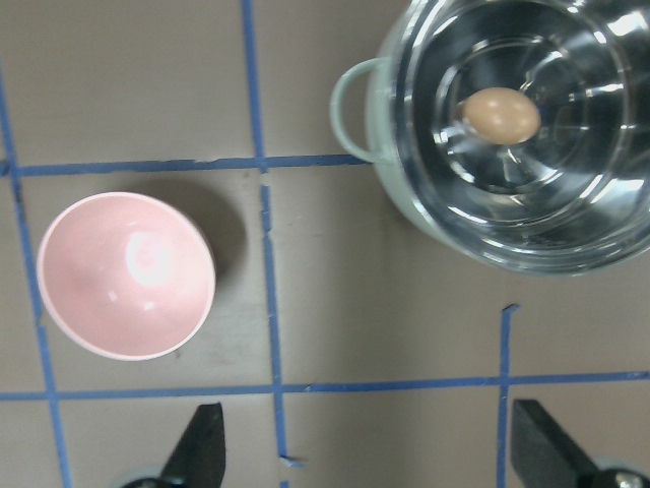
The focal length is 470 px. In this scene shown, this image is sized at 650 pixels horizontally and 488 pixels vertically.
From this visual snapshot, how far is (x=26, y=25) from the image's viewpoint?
0.423m

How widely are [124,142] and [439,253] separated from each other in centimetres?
32.1

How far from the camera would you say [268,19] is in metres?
0.425

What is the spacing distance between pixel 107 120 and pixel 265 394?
313 mm

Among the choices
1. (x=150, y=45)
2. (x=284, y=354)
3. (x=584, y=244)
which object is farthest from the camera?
(x=284, y=354)

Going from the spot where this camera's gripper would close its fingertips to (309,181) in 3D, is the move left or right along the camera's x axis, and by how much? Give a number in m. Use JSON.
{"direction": "left", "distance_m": 0.030}

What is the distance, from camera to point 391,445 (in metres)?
0.509

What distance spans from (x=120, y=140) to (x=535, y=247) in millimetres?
379

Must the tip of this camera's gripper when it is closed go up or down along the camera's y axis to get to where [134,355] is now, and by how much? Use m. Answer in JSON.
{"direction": "down", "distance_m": 0.038}

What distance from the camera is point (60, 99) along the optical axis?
1.431 feet

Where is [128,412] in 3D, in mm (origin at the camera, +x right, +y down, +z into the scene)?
(-211, 176, 499)

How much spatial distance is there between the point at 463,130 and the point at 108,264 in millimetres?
351

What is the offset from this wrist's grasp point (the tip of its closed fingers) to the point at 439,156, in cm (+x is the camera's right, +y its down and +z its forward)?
(8.0, -13.2, 23.0)

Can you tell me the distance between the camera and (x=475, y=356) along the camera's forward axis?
1.604 ft

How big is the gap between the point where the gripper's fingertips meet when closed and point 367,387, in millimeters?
349

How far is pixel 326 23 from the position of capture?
42.6cm

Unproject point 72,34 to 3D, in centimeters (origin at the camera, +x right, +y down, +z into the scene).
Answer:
(-23.1, -19.2, 42.5)

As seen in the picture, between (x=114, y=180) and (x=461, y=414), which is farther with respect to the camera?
(x=461, y=414)

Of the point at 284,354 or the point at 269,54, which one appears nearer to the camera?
the point at 269,54

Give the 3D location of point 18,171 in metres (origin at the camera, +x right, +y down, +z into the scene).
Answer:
(-0.295, -0.071, 0.449)

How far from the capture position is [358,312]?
0.479 meters

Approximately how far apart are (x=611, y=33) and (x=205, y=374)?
47.7cm

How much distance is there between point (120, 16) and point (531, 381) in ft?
1.759

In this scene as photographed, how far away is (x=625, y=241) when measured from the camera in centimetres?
34.6

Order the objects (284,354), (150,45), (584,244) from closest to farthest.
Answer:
1. (584,244)
2. (150,45)
3. (284,354)

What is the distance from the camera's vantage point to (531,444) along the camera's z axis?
0.431 ft
